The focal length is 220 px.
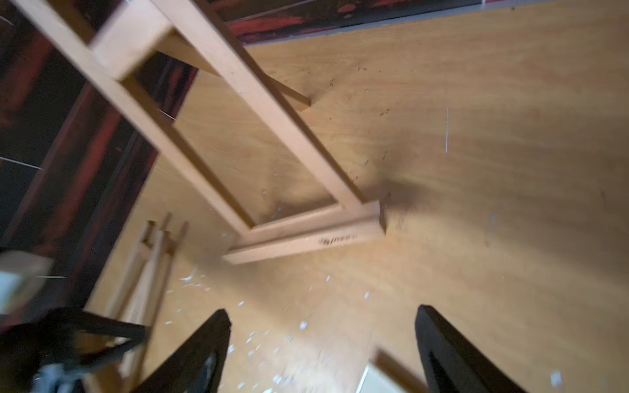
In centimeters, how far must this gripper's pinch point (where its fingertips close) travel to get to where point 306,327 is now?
17.7

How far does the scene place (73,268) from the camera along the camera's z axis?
22.46 inches

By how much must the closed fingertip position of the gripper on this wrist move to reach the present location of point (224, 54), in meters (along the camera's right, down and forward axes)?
(-0.056, -0.130, 0.039)

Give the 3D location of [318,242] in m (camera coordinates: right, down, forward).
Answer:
(0.003, 0.043, 0.216)

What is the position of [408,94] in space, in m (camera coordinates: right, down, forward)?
(0.113, -0.116, 0.271)

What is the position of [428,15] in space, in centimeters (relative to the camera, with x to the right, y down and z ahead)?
(14.9, -22.1, 29.1)

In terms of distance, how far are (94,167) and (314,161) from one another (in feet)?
2.19

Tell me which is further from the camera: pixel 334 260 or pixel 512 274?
pixel 334 260

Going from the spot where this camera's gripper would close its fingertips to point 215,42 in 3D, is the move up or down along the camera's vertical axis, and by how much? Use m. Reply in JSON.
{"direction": "up", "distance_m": 0.135}

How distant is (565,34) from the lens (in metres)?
0.21

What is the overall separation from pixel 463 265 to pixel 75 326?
14.41 inches

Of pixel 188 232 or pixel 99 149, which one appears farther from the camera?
pixel 99 149

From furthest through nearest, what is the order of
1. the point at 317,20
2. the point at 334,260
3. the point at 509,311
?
the point at 317,20, the point at 334,260, the point at 509,311

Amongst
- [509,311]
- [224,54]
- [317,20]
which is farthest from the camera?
[317,20]

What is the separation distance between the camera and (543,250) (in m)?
0.17

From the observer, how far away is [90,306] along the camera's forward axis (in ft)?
1.77

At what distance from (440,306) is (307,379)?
0.15 meters

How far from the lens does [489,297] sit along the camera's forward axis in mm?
180

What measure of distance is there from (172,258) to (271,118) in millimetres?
385

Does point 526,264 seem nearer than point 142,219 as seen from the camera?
Yes

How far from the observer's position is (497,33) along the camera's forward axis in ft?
0.79

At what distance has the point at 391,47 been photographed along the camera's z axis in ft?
1.00

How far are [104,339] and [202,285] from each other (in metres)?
0.13

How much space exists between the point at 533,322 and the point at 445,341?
0.503ft

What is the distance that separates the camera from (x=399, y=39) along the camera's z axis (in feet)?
0.99

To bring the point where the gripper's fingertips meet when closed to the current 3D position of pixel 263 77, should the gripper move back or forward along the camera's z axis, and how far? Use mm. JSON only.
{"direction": "forward", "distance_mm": 52}

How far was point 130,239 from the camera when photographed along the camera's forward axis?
526mm
